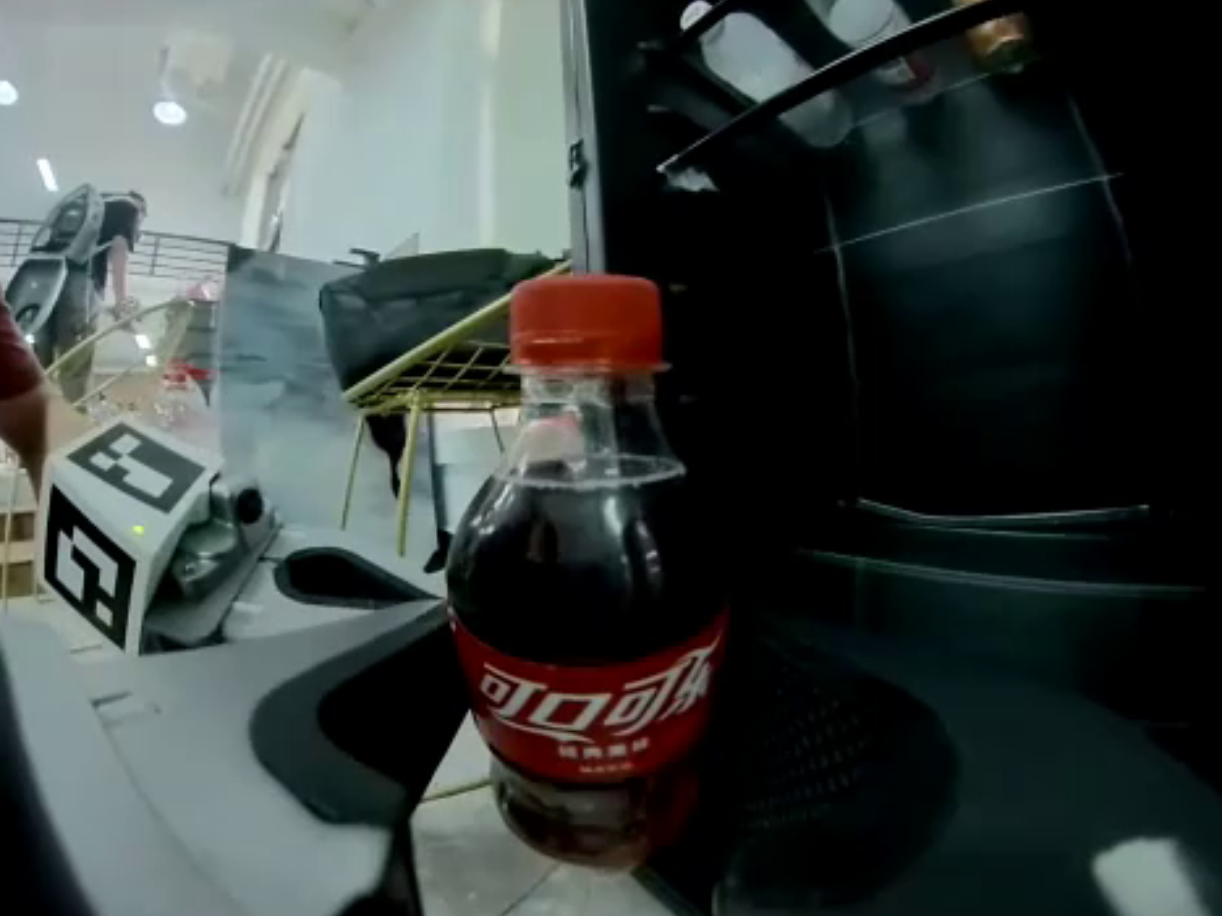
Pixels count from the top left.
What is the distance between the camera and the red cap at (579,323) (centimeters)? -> I'd say 6.9 centimeters.
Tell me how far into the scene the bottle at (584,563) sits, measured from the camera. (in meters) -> It's about 0.062 meters away.
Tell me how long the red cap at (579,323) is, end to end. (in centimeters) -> It's 2.8 centimeters long.
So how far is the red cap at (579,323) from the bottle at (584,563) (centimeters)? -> That's roughly 4.1 centimeters.
